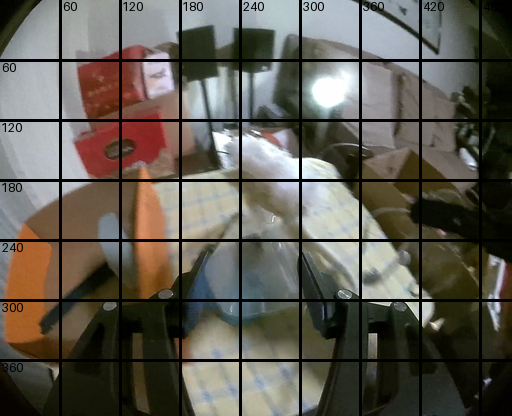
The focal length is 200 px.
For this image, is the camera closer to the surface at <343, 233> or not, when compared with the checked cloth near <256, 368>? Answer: No
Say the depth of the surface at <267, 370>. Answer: 14.6 cm
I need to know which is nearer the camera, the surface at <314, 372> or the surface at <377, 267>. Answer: The surface at <314, 372>
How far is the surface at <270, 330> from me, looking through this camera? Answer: 17.8 cm
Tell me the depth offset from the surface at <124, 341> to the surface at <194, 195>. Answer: 25.6 cm
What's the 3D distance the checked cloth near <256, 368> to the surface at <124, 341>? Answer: 15.4 cm
